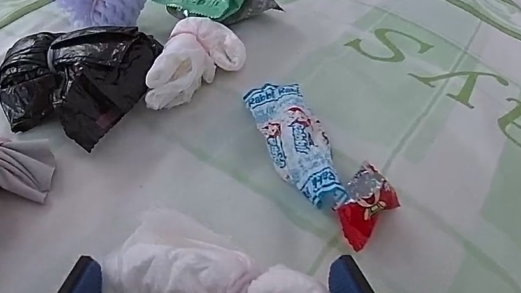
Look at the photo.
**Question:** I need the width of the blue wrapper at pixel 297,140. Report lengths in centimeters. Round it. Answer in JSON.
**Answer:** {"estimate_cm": 3}

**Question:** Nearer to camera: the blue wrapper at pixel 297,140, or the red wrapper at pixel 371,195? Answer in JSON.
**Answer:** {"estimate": "red wrapper"}

